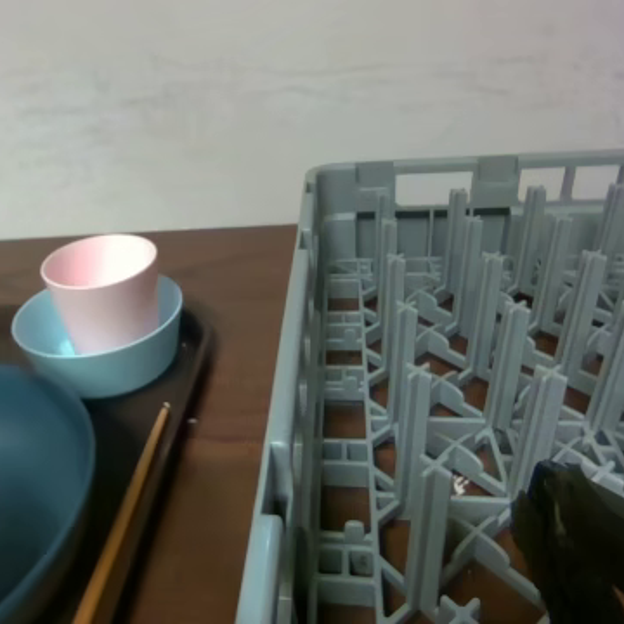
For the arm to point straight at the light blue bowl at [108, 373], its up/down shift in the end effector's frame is 12 cm down.
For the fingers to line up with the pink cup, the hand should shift 8 cm to the left.
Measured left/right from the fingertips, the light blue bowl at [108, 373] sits 8 cm to the left.
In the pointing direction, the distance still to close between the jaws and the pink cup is 25 cm.
